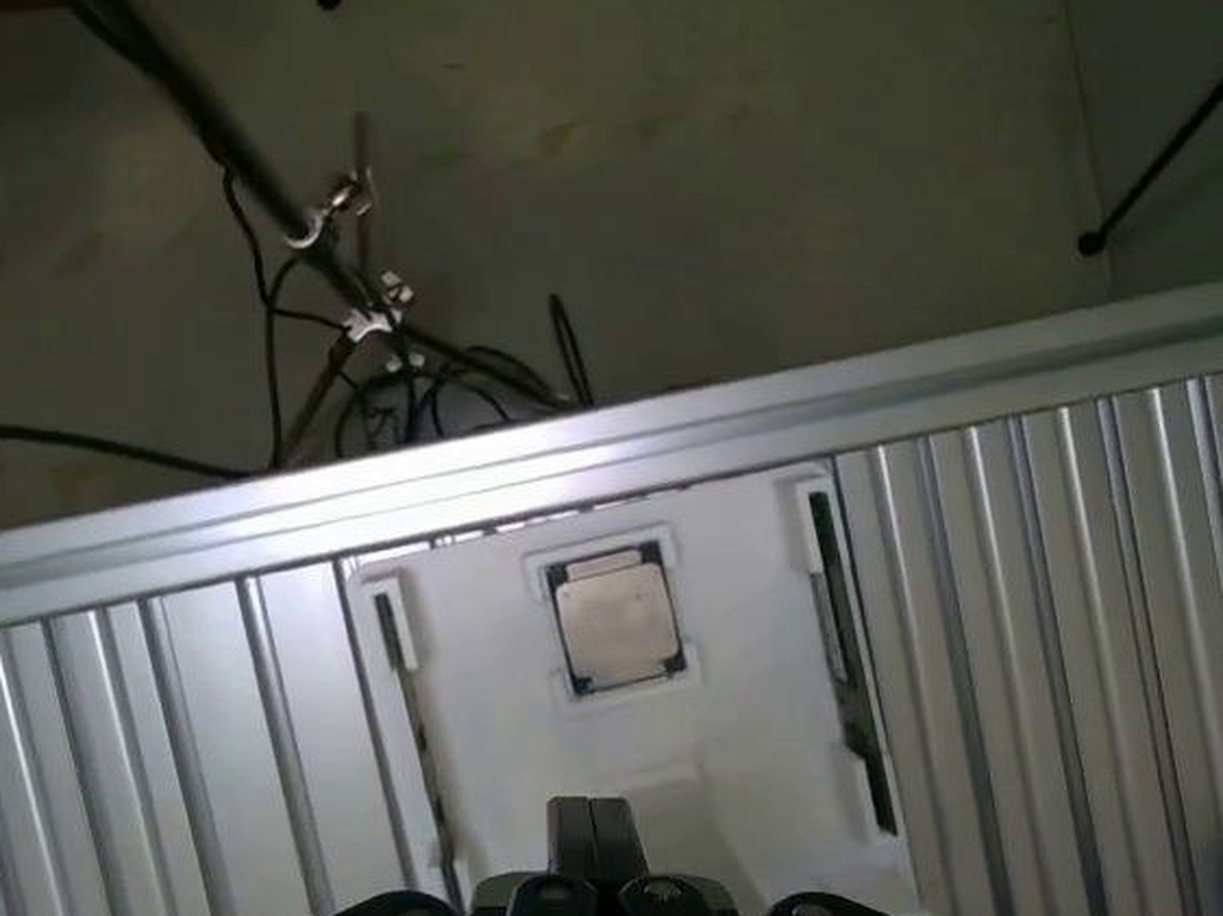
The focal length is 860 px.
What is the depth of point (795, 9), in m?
1.219
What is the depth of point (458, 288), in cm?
119.0
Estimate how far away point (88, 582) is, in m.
0.337
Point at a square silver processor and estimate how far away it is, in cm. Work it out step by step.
Position in the image: (612, 603)
Endpoints: (603, 558), (630, 684)
Span in the image = √((630 − 603)² + (684 − 558)²) = 129 px
True span ≈ 4.9 cm
Depth = focal length × true span ÷ span in the image = 860 × 4.9 ÷ 129 = 32.7 cm
